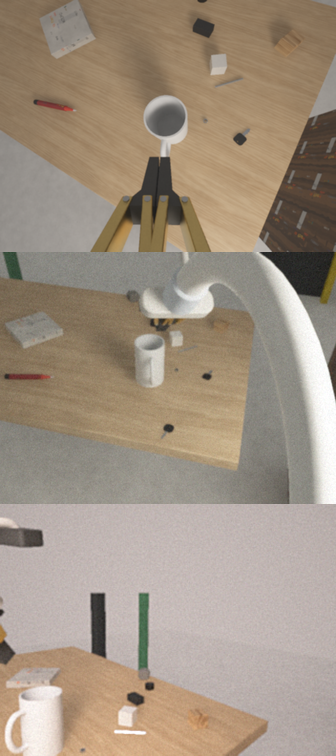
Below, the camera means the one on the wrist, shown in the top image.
From the lens, the marker located at (x=52, y=106) is about 411 mm away.
Looking through the camera, the box located at (x=67, y=29) is about 445 mm away.
The mug located at (x=166, y=121) is at a depth of 376 mm.
The key located at (x=241, y=137) is at a depth of 350 mm.
